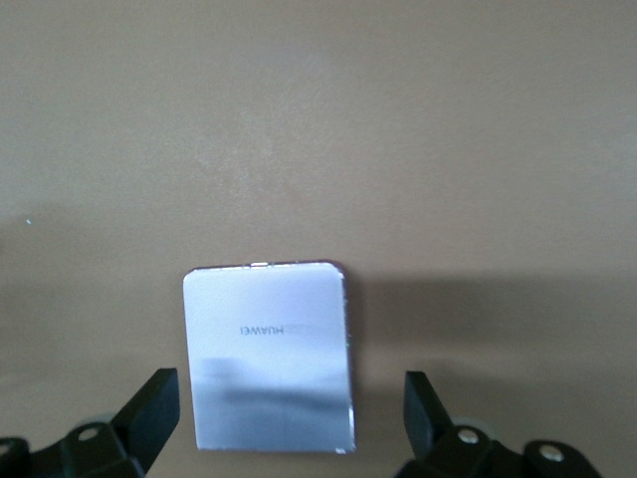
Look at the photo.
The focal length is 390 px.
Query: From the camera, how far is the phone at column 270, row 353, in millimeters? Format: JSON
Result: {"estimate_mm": 177}
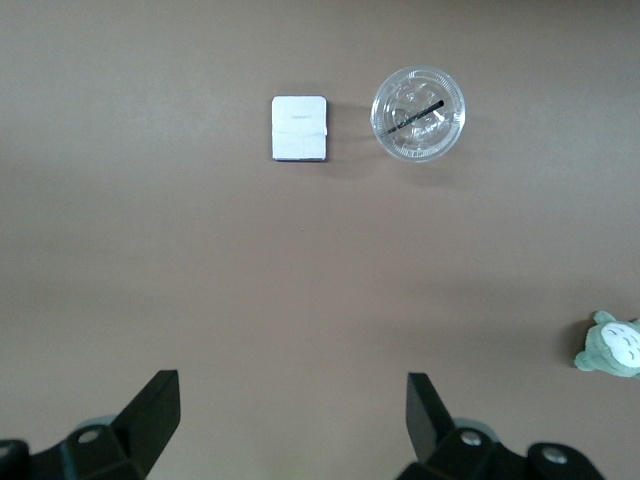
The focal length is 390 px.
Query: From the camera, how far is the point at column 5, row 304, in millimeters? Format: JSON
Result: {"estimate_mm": 609}
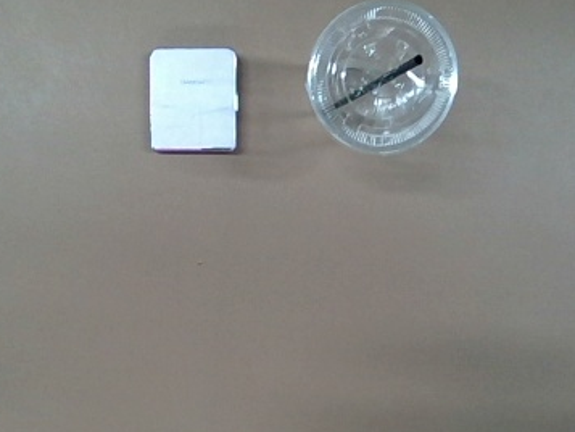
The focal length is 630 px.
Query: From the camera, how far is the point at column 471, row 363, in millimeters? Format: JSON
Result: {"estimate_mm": 589}
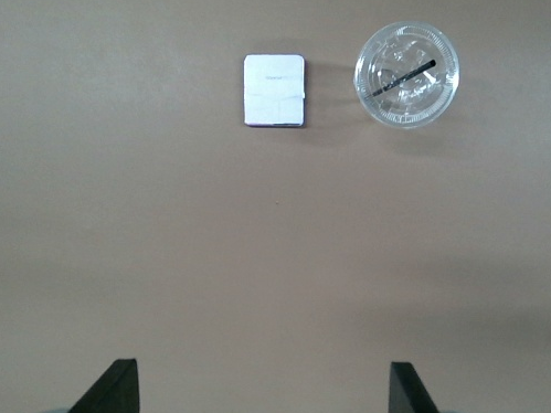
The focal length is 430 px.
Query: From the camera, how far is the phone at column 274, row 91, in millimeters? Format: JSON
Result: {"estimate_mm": 539}
